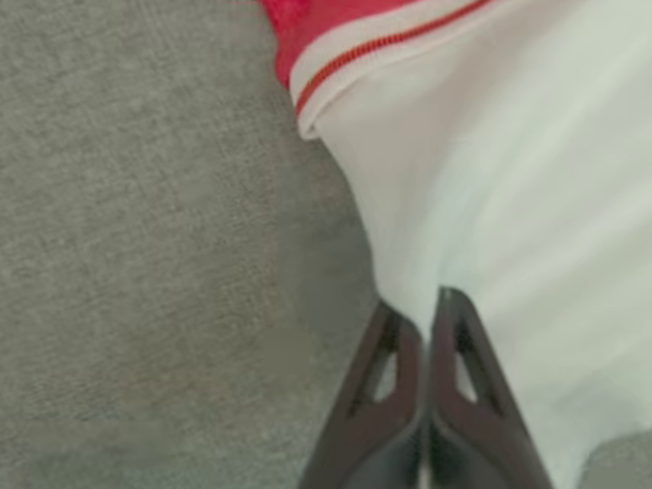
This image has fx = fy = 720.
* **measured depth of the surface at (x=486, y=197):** 13 cm.
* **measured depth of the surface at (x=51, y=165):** 19 cm.
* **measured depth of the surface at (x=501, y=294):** 13 cm.
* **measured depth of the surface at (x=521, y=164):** 13 cm.
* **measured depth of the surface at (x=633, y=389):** 13 cm.
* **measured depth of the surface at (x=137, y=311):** 19 cm.
